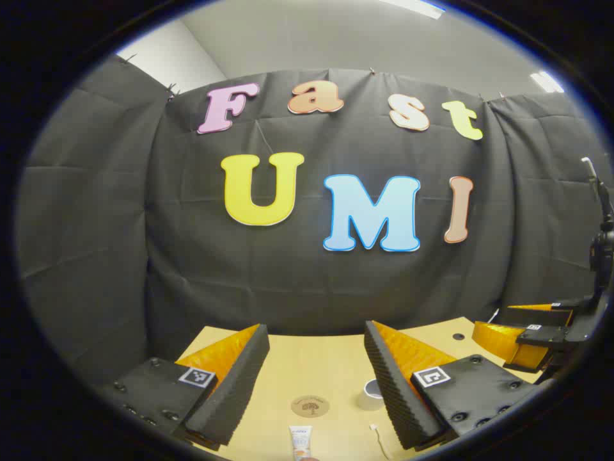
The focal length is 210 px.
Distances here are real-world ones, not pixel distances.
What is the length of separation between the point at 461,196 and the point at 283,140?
94.2 centimetres

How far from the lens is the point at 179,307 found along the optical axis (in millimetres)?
839

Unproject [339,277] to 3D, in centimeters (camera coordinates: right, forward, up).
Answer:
(14.0, 84.4, -22.9)

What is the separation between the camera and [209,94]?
92.5cm

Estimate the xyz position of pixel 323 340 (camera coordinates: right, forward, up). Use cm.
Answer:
(6.3, 71.7, -50.9)

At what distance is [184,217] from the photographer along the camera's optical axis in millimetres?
879

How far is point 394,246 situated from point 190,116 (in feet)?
4.646

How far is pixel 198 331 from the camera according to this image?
0.829 metres

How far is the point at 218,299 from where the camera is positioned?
84.5 centimetres

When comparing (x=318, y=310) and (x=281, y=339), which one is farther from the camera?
(x=318, y=310)

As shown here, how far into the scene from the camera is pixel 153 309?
2.729ft

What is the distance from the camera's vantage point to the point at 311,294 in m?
0.845

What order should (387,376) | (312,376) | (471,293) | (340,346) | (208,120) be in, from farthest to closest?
(208,120) → (471,293) → (340,346) → (312,376) → (387,376)

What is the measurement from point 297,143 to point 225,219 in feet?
1.691

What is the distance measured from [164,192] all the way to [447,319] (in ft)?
5.592

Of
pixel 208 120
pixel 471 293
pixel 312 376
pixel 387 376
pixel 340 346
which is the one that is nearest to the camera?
pixel 387 376

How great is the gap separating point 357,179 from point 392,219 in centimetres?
25.3

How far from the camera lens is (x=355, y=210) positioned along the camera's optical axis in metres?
0.846

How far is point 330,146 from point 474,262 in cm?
100.4

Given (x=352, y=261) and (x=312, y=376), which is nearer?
(x=312, y=376)

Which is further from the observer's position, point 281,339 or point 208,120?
point 208,120

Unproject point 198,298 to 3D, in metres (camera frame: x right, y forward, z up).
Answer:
(-0.534, 0.846, -0.367)

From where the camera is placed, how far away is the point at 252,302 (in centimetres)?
84.3
